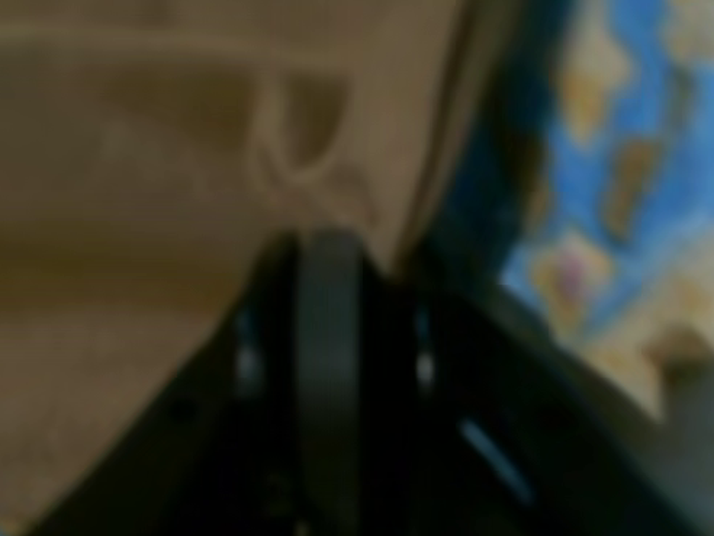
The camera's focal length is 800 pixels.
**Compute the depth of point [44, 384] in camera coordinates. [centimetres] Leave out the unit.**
12.2

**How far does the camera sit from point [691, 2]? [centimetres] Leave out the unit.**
10.5

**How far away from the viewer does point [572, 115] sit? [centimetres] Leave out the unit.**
10.9

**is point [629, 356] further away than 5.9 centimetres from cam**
yep

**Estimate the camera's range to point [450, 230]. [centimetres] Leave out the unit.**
10.5

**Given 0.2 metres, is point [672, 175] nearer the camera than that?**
yep

